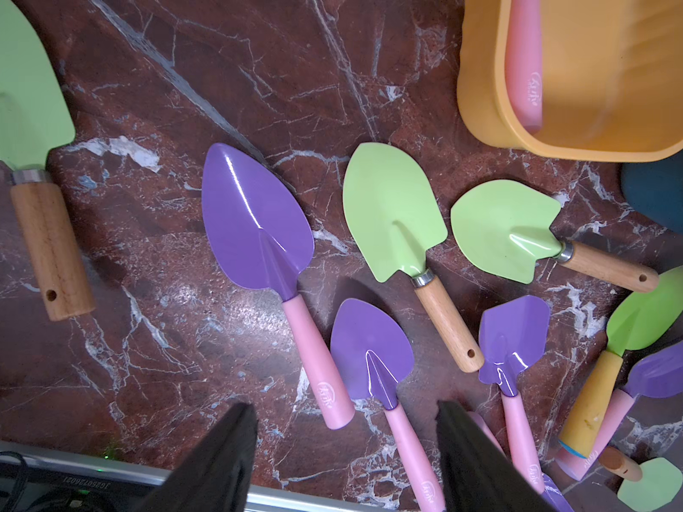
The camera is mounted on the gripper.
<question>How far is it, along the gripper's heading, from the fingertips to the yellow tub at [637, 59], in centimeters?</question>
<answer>Roughly 19.6 centimeters ahead of the tips.</answer>
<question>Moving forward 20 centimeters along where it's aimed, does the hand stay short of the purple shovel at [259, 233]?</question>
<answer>no</answer>
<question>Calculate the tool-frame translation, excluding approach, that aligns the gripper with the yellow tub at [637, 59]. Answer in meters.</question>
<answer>Shift 0.225 meters to the right and 0.114 meters up.</answer>
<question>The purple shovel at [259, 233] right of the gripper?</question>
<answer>no</answer>
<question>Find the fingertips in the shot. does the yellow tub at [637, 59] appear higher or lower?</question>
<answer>In the shot, the yellow tub at [637, 59] appears higher than the fingertips.</answer>
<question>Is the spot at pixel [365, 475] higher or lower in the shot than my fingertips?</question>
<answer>The spot at pixel [365, 475] is lower in the shot.</answer>
